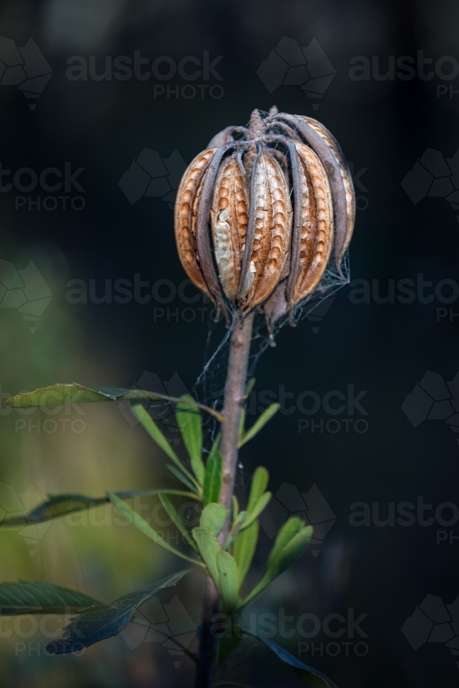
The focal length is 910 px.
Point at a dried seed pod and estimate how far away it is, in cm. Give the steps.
Pixel: (310, 226)
Opposite edges: (302, 299), (313, 151)
Apparent size = √((313 - 302)² + (299 - 151)²) = 148 px
True size ≈ 8.5 cm
Distance = focal length · true size / apparent size = 910 · 8.5 / 148 = 52.3 cm
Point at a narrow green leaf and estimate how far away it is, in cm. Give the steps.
Pixel: (93, 395)
Opposite edges: (10, 397), (221, 415)
Apparent size = √((221 - 10)² + (415 - 397)²) = 212 px
True size ≈ 12.2 cm
Distance = focal length · true size / apparent size = 910 · 12.2 / 212 = 52.4 cm
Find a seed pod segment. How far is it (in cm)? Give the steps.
Pixel: (230, 223)
Opposite edges: (228, 297), (234, 153)
Apparent size = √((234 - 228)² + (297 - 153)²) = 144 px
True size ≈ 8.2 cm
Distance = focal length · true size / apparent size = 910 · 8.2 / 144 = 51.8 cm
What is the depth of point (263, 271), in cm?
52.0
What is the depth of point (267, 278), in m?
0.52
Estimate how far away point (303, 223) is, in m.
0.52
